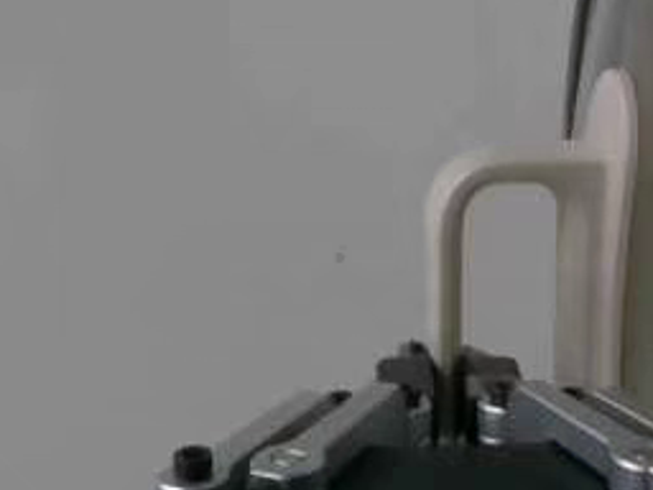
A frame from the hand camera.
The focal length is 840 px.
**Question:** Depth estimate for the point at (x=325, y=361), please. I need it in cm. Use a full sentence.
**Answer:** From the lens, the point at (x=325, y=361) is about 53.3 cm away.

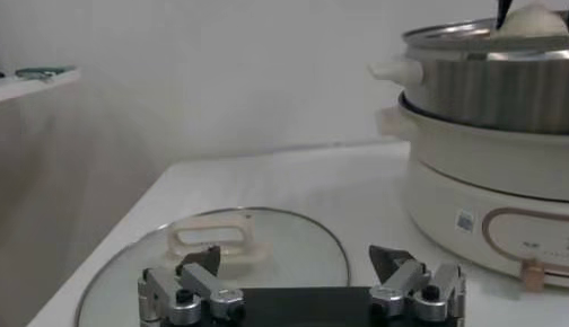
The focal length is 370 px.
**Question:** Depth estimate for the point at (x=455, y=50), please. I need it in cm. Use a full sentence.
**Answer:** From the lens, the point at (x=455, y=50) is about 31.2 cm away.

